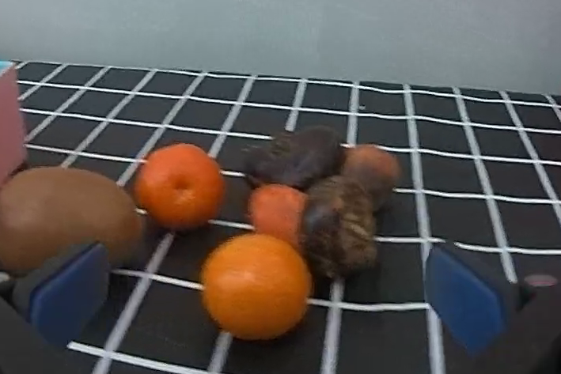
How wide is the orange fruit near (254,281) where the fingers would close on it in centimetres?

Approx. 3.8 cm

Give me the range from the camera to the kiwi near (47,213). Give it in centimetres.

Approx. 20.9 cm

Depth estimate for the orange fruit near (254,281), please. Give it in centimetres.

Approx. 19.2 cm

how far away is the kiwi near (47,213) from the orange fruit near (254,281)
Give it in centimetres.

Approx. 8.2 cm

